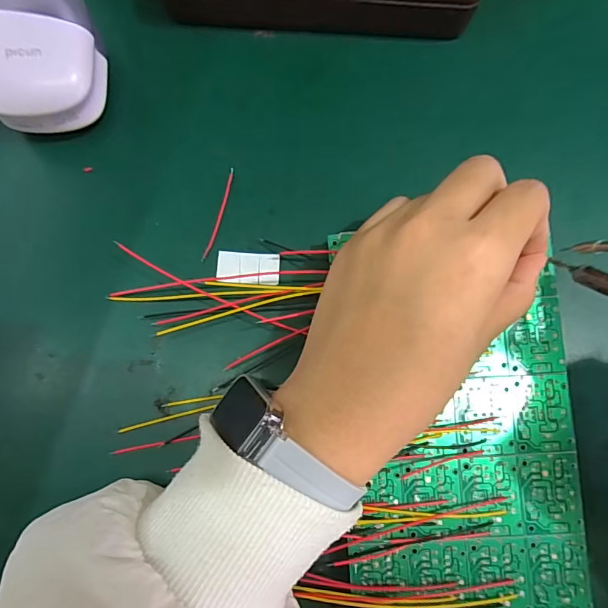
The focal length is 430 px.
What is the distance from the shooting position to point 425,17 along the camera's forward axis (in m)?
0.233

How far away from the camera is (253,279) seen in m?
0.215

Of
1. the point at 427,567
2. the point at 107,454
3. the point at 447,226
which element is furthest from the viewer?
the point at 107,454

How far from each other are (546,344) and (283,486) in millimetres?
139

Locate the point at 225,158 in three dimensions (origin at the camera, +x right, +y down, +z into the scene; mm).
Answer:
(-40, -71, 228)

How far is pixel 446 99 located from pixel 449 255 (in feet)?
0.408

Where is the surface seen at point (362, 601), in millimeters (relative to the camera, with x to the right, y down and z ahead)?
(25, 129, 172)

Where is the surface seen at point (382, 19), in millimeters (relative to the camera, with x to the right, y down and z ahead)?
(38, -136, 235)

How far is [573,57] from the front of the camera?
24.2 centimetres

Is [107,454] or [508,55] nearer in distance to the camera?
[107,454]

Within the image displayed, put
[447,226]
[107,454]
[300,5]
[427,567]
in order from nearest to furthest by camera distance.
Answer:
[447,226] < [427,567] < [107,454] < [300,5]

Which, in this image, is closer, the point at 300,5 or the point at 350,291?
the point at 350,291

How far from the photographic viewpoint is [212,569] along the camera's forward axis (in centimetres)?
13.2

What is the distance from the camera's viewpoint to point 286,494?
0.136 metres

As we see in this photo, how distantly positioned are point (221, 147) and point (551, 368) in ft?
0.621

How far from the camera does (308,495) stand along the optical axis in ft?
0.456

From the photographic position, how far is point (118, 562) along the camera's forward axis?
5.14 inches

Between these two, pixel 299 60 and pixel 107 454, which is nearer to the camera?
pixel 107 454

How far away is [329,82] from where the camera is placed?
0.239 meters

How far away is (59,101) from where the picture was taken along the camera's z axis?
21.2cm

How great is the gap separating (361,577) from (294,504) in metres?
0.071

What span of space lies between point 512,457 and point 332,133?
17.8 cm

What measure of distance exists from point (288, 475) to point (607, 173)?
21.7cm
